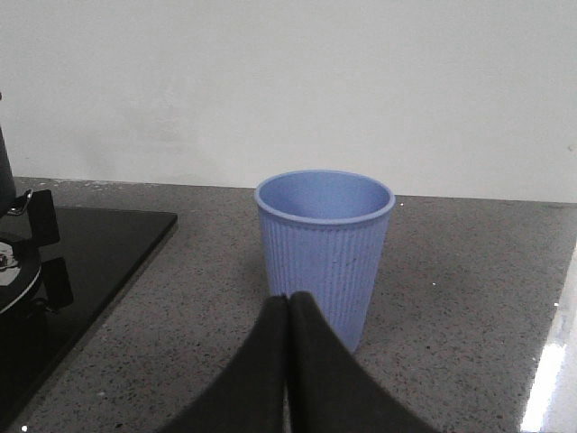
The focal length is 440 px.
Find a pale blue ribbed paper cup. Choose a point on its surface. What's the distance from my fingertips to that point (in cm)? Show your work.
Where the fingertips would meet: pixel (294, 327), depth ~ 11.7 cm
Pale blue ribbed paper cup: pixel (319, 247), depth ~ 22.6 cm
Ahead = object depth - fingertip depth = 22.6 - 11.7 = 10.9 cm
Right of the fingertips ~ 1.4 cm
Down from the fingertips ~ -1.1 cm
Total distance = sqrt(ahead**2 + right**2 + down**2) = sqrt(10.9**2 + 1.4**2 + (-1.1)**2) = 11.0 cm
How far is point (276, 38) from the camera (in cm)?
46.6
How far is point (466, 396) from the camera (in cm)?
25.3
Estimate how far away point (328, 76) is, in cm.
47.4
